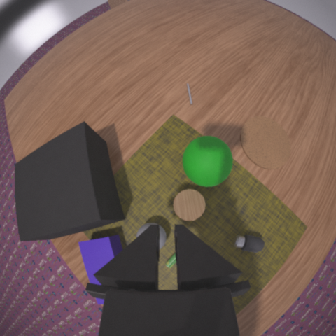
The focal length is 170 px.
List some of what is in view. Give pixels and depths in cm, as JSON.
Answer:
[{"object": "cylinder", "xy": [189, 204], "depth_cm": 21.4}, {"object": "box", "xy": [66, 187], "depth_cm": 18.4}, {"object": "plug", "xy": [249, 243], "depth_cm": 18.6}, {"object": "ball", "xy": [207, 161], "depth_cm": 18.1}]

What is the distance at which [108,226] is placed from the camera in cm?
23.9

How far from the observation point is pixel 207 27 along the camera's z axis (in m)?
0.357

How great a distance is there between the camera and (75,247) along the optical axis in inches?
9.24

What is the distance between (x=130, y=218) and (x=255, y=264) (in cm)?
20.4

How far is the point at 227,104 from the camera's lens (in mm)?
273

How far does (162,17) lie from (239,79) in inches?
15.44

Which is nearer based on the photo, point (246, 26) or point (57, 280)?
point (246, 26)

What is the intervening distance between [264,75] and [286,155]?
0.629ft

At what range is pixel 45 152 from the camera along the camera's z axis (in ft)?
0.675

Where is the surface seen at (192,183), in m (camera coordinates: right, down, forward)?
(0.035, 0.023, 0.242)

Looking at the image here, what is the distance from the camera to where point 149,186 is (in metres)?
0.249

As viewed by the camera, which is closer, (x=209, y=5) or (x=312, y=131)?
(x=312, y=131)

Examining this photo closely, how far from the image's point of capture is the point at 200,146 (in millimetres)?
189

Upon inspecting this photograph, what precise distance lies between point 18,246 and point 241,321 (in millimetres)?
1908

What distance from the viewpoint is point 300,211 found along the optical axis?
0.671 ft

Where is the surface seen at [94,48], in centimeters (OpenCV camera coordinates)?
(-23.1, -37.4, 39.2)

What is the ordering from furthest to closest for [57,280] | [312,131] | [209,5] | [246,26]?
[57,280], [209,5], [246,26], [312,131]
